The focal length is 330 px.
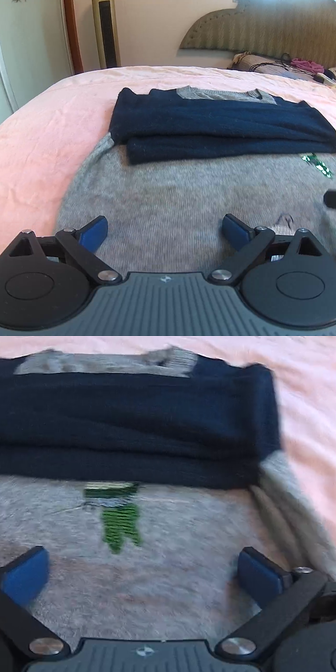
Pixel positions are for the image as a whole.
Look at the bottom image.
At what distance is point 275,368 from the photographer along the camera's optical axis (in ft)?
1.062

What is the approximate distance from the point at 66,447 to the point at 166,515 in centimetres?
8.6

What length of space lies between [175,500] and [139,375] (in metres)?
0.143

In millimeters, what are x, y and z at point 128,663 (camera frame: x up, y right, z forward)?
(-29, -7, 55)

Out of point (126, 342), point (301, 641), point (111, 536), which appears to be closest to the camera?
point (301, 641)

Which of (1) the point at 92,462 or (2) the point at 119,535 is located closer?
(2) the point at 119,535

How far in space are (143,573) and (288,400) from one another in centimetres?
21.3

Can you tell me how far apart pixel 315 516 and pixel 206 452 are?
8.0 centimetres

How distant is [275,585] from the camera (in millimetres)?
104

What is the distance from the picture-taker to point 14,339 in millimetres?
437

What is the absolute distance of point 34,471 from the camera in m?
0.195

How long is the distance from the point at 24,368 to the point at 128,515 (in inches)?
9.97

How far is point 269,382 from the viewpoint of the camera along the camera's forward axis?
0.904ft

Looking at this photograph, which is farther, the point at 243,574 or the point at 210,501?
the point at 210,501

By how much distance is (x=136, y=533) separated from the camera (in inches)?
6.50

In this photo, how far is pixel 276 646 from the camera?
6.5cm

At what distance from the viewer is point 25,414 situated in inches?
8.82

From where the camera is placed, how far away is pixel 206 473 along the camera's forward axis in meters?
0.193

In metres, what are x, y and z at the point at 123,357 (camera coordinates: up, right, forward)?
(0.161, -0.048, 0.334)

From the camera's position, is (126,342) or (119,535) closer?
(119,535)

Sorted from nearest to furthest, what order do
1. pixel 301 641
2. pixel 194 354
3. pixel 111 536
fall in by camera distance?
pixel 301 641 → pixel 111 536 → pixel 194 354

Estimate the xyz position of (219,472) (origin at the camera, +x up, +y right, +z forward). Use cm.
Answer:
(1.8, 3.0, 19.2)

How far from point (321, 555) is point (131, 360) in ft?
0.926
